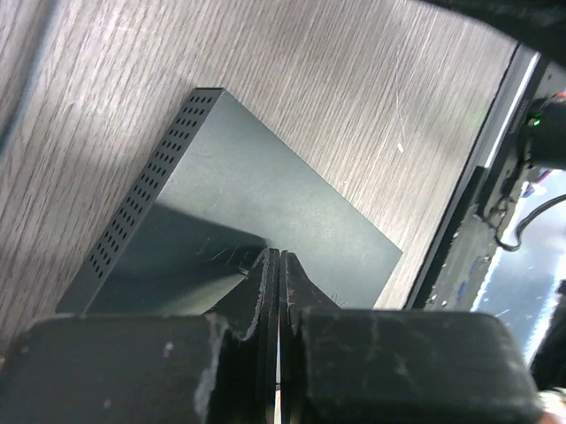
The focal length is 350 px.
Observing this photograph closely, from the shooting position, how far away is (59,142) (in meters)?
0.113

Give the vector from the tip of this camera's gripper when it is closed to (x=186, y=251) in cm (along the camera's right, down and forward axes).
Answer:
(-3.2, -0.5, -2.3)

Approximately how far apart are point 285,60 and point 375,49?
2.54 inches

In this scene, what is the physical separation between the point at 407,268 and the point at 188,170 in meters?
0.222

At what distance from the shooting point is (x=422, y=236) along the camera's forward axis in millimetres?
284

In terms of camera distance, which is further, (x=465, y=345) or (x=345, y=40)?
(x=345, y=40)

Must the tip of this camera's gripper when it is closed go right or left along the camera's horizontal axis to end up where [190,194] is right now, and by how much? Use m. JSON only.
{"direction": "left", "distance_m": 0.029}

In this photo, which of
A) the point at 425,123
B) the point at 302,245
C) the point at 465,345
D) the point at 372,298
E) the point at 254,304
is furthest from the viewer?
the point at 425,123

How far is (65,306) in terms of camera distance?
0.120 metres

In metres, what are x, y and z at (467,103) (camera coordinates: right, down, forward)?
(0.145, -0.087, 0.271)

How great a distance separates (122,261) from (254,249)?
0.052m

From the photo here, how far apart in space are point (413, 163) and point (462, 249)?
5.67 inches

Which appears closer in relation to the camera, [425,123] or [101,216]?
[101,216]

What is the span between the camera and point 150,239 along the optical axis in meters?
0.116

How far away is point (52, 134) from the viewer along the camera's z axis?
0.112 meters

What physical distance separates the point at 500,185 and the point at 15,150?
375 mm

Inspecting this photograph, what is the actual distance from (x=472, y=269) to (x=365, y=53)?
27.7 centimetres

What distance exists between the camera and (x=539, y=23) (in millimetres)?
114

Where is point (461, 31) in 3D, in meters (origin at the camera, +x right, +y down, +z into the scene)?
(0.123, -0.127, 0.239)

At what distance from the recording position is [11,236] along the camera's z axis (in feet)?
0.369

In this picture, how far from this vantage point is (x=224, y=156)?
0.408 ft

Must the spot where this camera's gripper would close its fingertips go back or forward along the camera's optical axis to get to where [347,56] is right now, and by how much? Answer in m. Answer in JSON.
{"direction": "forward", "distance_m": 0.031}

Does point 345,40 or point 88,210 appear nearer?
point 88,210

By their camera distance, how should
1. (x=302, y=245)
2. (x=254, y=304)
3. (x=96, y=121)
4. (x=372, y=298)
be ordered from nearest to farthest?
(x=254, y=304), (x=96, y=121), (x=302, y=245), (x=372, y=298)

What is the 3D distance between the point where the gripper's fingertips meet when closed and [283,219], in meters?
0.016

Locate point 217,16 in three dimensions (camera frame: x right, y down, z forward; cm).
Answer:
(-2.6, -7.7, 13.4)

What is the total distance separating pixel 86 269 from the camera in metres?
0.123
